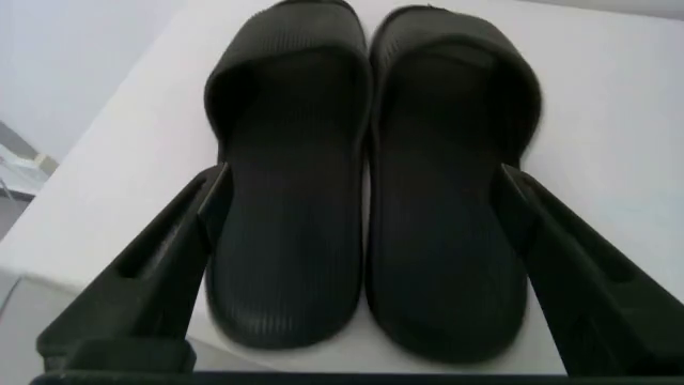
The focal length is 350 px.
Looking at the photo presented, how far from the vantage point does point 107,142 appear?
0.224m

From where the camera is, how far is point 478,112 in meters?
0.208

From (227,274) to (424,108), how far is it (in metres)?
0.144

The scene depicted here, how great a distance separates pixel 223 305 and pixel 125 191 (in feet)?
0.324

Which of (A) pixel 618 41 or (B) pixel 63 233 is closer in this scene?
(B) pixel 63 233

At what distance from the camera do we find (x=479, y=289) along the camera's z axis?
0.159m

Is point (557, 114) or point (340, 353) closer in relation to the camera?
point (340, 353)

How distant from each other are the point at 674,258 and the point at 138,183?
0.301 meters

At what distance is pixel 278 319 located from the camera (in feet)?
0.521

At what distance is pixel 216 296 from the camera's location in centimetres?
16.6

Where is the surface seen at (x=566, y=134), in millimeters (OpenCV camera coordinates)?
(147, -36, 224)

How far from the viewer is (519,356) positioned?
0.157 m

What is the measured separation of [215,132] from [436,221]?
0.131 m

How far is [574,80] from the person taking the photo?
0.829 ft

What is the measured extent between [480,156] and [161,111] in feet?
0.670

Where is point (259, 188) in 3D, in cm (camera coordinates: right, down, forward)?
(-4.3, -0.1, 18.8)

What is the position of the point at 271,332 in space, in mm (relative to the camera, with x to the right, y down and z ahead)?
(-30, 64, 157)

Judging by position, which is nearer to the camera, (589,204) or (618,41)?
(589,204)

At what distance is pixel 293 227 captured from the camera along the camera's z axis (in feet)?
0.582

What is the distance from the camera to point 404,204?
0.587 ft

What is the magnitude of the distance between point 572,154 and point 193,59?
26.6 cm
